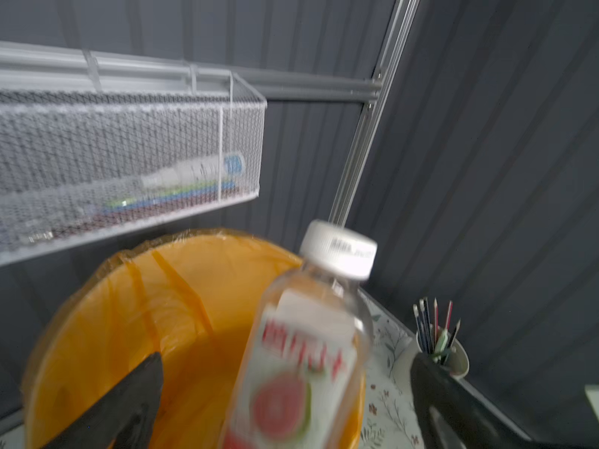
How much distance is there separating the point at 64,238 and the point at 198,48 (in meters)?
0.249

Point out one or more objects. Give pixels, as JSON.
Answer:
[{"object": "clear white-capped bottle", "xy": [299, 369]}]

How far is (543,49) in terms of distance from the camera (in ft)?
1.298

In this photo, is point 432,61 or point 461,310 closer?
point 432,61

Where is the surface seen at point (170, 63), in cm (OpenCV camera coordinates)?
(-14.6, -17.0, 27.6)

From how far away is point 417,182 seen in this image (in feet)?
1.898

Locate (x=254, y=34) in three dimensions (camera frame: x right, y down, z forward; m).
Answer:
(-0.062, -0.242, 0.342)

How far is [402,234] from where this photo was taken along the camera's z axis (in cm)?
63.8

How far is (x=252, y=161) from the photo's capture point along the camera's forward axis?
31.0 cm

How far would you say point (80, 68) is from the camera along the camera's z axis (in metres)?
0.224

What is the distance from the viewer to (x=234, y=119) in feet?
0.840

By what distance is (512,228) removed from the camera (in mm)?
477

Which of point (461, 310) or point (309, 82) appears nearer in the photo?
point (309, 82)

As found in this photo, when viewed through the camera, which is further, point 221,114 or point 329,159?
point 329,159

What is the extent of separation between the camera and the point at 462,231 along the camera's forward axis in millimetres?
538

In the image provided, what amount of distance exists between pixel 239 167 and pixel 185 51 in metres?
0.142

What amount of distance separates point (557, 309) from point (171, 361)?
0.647m

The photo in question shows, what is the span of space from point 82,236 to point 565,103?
62.9cm
